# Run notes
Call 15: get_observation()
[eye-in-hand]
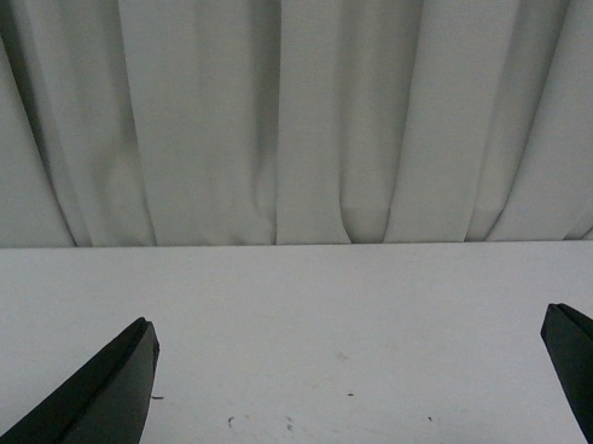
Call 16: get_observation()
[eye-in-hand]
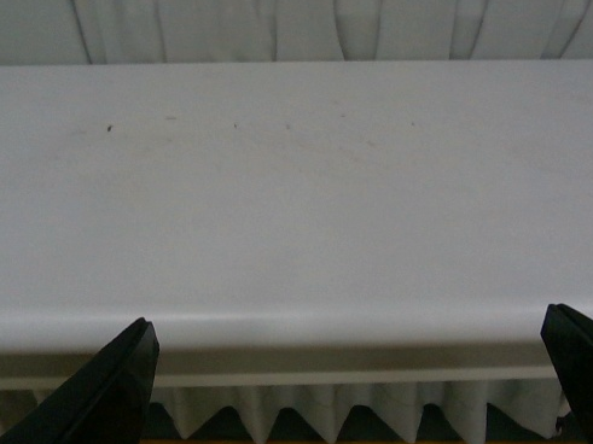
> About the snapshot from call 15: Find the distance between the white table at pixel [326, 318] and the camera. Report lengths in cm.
47.8 cm.
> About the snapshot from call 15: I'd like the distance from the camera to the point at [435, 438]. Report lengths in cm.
Maybe 36.4 cm.
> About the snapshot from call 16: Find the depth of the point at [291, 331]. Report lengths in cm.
The camera is 26.7 cm from the point at [291, 331].
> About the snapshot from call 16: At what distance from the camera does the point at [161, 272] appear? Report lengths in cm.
The camera is 30.5 cm from the point at [161, 272].
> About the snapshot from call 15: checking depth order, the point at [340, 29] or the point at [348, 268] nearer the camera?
The point at [340, 29] is closer.
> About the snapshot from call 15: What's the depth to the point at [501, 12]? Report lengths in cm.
It's 41.0 cm away.
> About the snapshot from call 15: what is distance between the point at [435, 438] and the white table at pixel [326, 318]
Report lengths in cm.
~15.2 cm
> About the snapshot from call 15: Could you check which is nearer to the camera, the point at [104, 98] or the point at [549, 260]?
The point at [104, 98] is nearer the lens.
